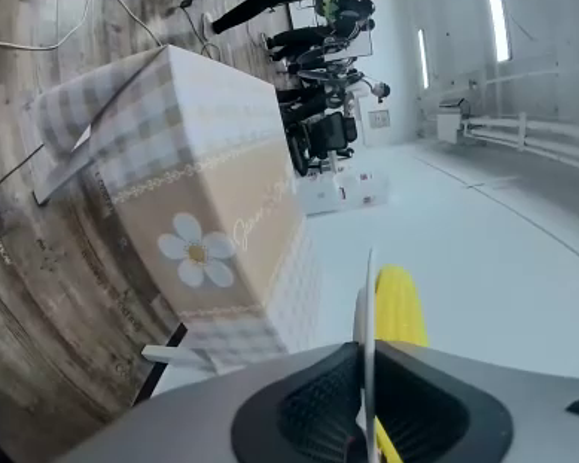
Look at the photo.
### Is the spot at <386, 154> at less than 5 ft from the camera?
No

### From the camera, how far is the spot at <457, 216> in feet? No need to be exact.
Around 4 ft

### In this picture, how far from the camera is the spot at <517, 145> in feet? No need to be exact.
Around 5 ft

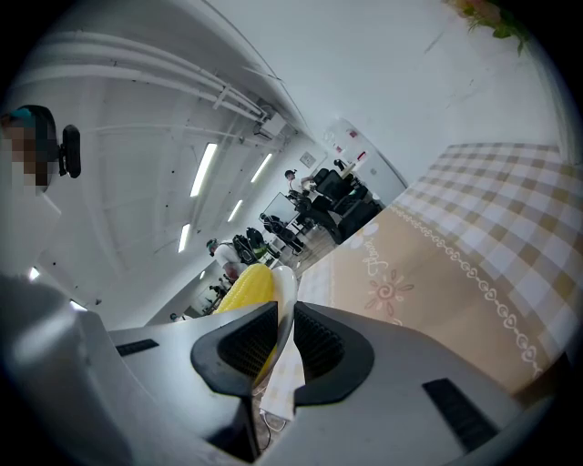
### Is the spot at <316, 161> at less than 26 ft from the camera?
Yes

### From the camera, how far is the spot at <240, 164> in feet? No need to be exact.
Around 13 ft

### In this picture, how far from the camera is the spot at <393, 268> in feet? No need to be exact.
Around 1 ft

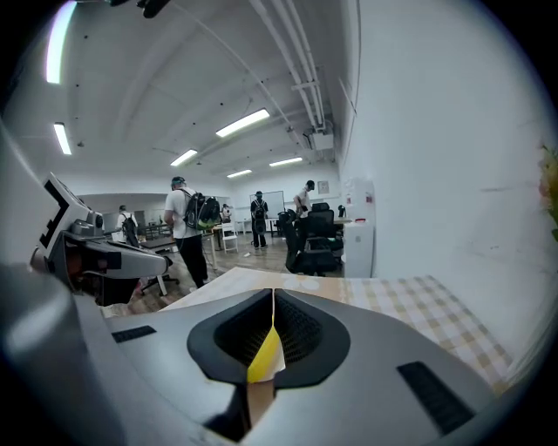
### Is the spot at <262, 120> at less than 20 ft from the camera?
Yes

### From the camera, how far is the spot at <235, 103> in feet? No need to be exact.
Around 7 ft

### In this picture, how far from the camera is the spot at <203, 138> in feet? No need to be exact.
Around 10 ft

